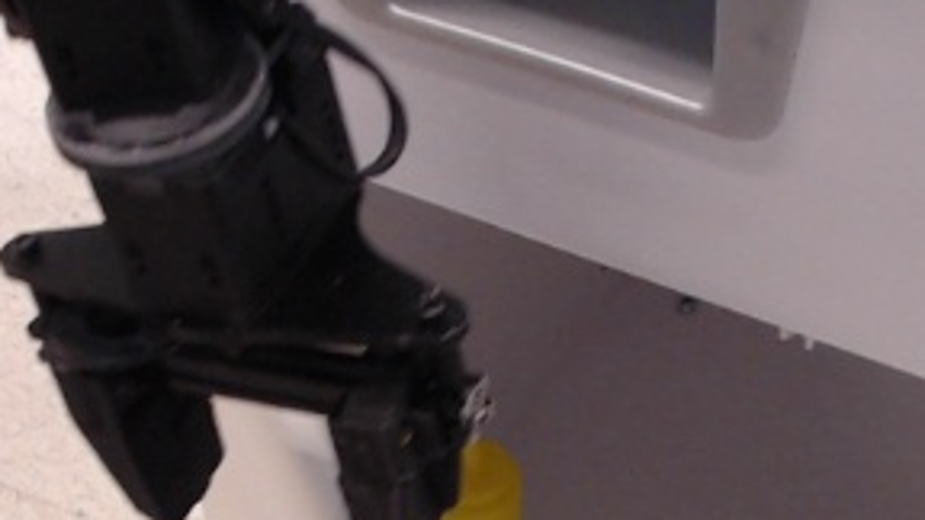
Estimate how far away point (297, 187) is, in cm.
36.9
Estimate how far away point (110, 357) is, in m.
0.394
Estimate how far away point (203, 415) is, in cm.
43.0
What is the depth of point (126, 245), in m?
0.362
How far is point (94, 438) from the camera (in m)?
0.407
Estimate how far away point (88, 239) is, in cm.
39.4
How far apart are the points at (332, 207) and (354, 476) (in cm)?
5.3
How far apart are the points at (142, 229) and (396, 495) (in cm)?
7.0
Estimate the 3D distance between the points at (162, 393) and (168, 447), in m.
0.012
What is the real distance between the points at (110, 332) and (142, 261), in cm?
4.0
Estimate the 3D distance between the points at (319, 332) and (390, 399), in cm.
1.9
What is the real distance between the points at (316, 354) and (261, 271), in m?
0.028
